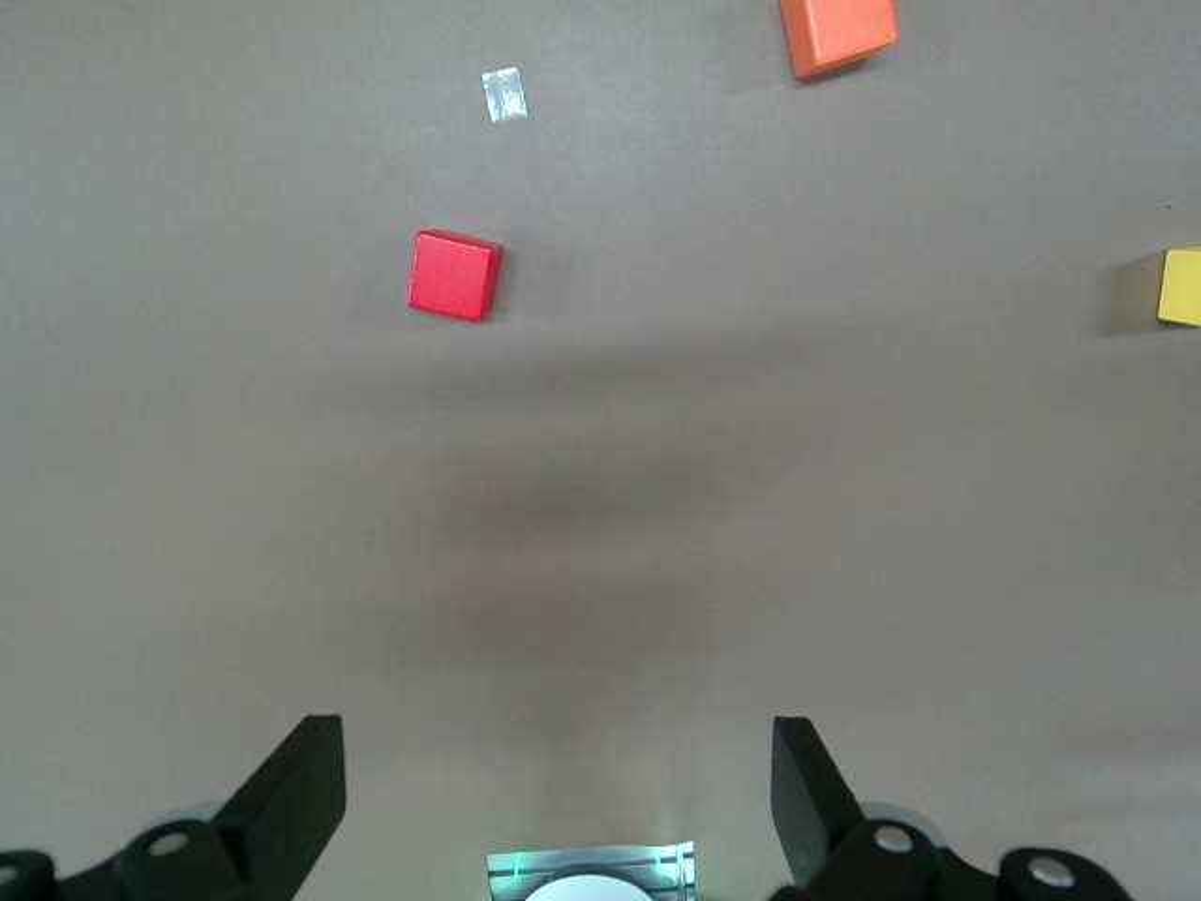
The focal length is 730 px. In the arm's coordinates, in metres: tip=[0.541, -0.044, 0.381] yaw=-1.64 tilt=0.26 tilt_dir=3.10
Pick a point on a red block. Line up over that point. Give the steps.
Red block: pixel (456, 267)
Going straight down, the gripper lands at: (585, 359)
Gap right in the picture: about -0.079 m
Gap up in the picture: about 0.071 m
Picture right, in the arm's axes = (cos(yaw), sin(yaw)) = (cos(-1.64), sin(-1.64)) = (-0.069, -0.998)
Picture up, in the arm's axes = (-sin(yaw), cos(yaw)) = (0.998, -0.069)
Move = gap right * picture right + gap up * picture up = -0.079 * (-0.069, -0.998) + 0.071 * (0.998, -0.069) = (0.076, 0.074) m
Goal = tip + move = (0.541, -0.044) + (0.076, 0.074) = (0.617, 0.030) m
Length of the move = sqrt(0.076^2 + 0.074^2) = 0.106 m
Lined up before the move (within 0.02 m)? 0.106 >= 0.02, so no
